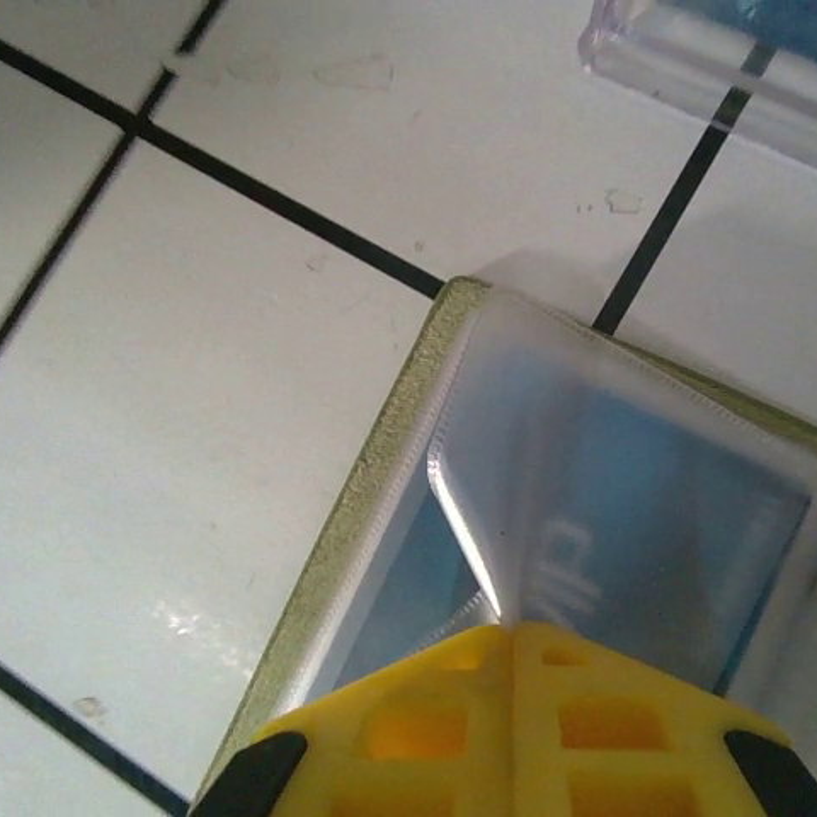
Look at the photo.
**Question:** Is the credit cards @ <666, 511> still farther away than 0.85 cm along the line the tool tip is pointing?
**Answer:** Yes.

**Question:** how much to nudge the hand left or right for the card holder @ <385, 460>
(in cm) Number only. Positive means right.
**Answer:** -2

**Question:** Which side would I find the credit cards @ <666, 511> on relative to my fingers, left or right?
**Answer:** right

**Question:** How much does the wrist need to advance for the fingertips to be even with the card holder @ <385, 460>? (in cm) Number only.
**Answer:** 3

